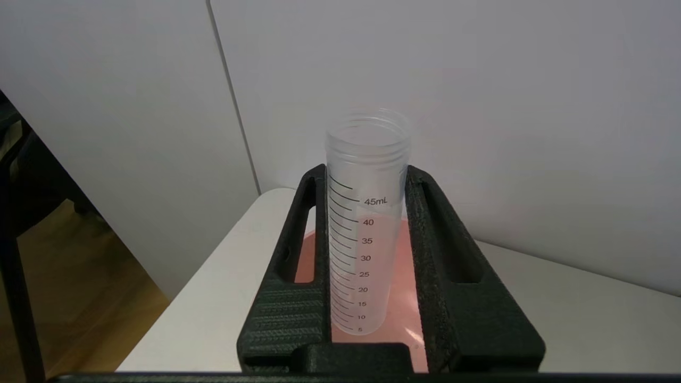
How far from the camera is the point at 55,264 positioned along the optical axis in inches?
55.06

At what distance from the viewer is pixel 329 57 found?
0.255 meters

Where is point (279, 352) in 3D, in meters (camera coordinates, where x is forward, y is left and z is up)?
(0.067, 0.011, -0.032)

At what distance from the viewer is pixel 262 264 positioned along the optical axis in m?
0.324

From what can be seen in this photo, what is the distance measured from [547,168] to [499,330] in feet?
0.753

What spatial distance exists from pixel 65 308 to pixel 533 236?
1.553 m

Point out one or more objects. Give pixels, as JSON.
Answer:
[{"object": "clear graduated test tube", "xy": [366, 212]}, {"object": "pink bowl", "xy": [305, 255]}]

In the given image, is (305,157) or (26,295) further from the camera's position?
(26,295)

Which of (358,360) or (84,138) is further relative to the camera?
(84,138)

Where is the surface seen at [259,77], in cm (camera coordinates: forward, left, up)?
(29.0, 6.6, 9.5)

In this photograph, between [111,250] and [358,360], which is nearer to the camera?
[358,360]

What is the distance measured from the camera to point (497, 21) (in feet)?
0.658

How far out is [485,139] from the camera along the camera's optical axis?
0.256 meters

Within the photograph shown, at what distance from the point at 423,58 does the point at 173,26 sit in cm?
20.9

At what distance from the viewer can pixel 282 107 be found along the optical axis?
0.305 metres

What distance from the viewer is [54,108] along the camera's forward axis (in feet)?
1.475

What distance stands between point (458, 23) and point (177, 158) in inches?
13.82

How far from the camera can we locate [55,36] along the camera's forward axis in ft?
1.147
